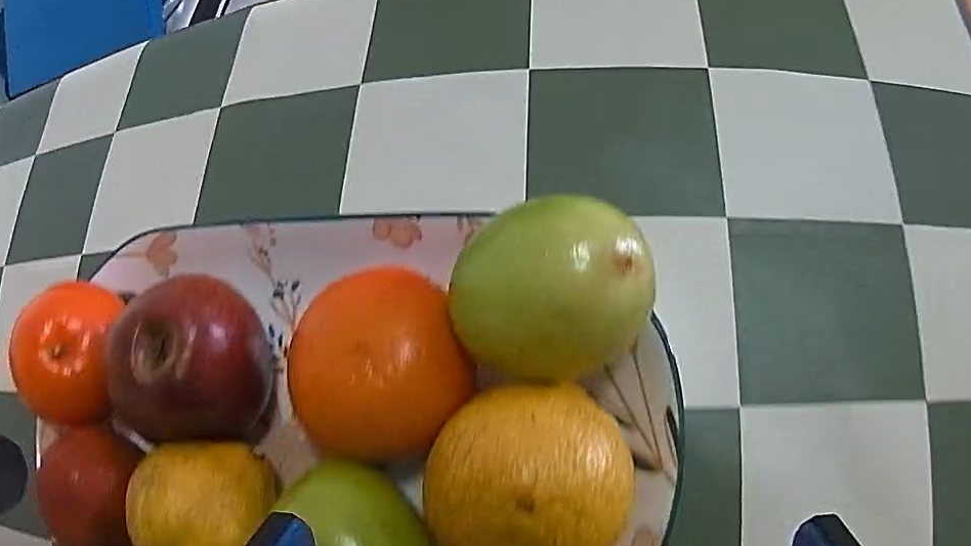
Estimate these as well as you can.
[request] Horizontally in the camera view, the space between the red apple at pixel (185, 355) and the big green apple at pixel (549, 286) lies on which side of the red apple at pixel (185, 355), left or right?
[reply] Right
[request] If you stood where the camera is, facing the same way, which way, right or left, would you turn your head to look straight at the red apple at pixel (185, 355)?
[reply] Left
